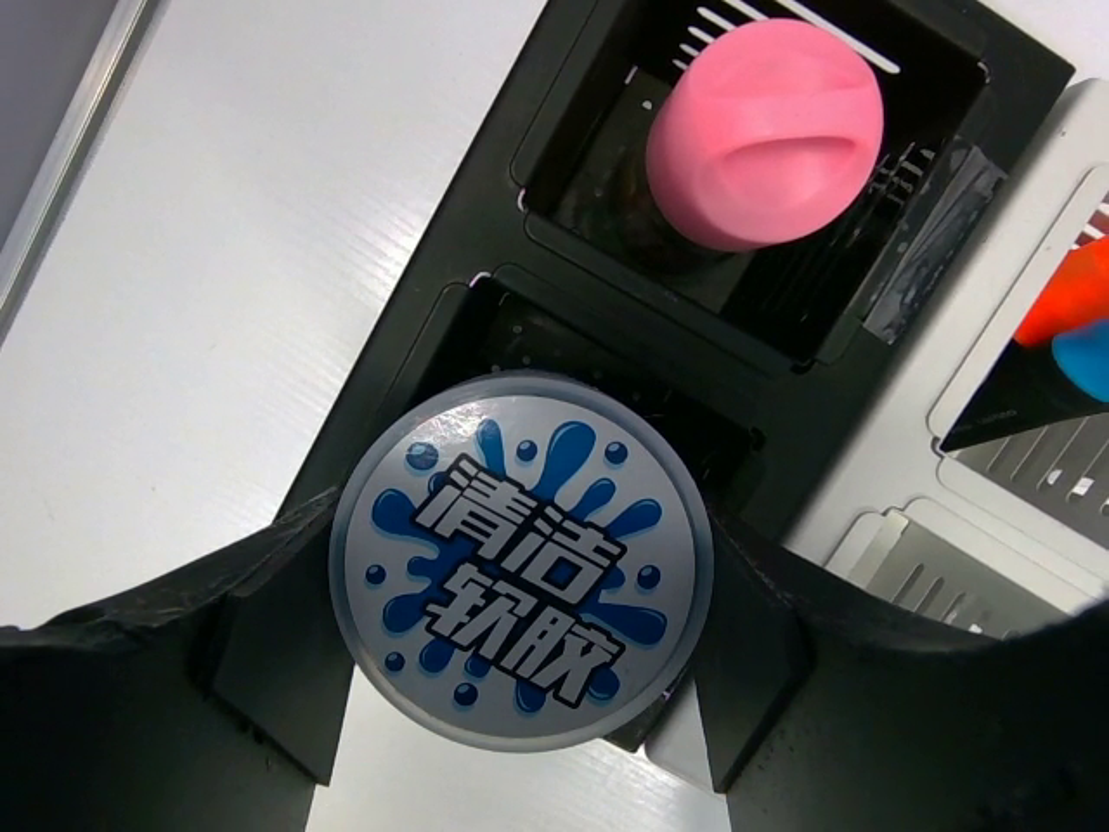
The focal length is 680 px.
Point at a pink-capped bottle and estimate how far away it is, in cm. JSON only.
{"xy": [765, 130], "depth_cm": 12.3}
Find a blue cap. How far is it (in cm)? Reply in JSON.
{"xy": [1083, 361], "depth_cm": 17.5}
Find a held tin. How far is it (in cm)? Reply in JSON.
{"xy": [520, 559], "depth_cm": 11.3}
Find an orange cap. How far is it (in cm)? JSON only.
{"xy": [1078, 299], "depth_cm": 17.4}
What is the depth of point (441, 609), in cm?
11.3
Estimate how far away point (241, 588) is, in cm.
8.7
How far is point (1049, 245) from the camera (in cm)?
15.0
